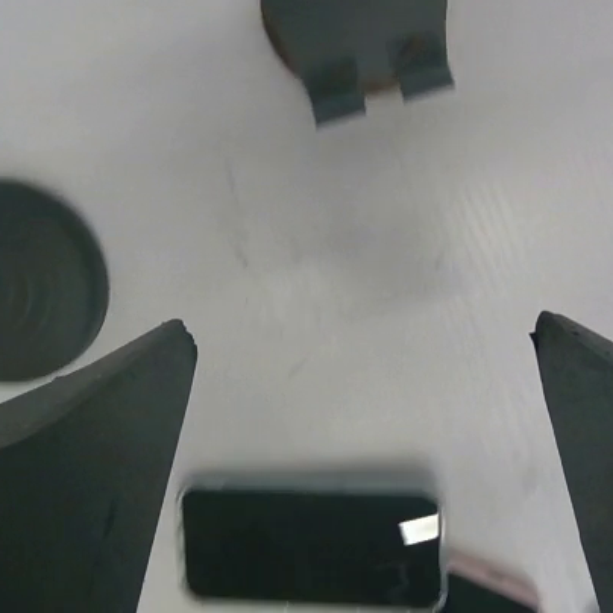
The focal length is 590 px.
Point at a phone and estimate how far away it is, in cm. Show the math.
Pixel: (339, 540)
Opposite edges: (182, 532), (441, 545)
Apparent span = sqrt((441 - 182)^2 + (545 - 532)^2) = 259 px
True span: about 14.5 cm
Depth = focal length * true span / apparent span = 590 * 14.5 / 259 = 33.0 cm
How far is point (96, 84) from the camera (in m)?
0.306
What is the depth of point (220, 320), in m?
0.323
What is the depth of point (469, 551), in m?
0.339
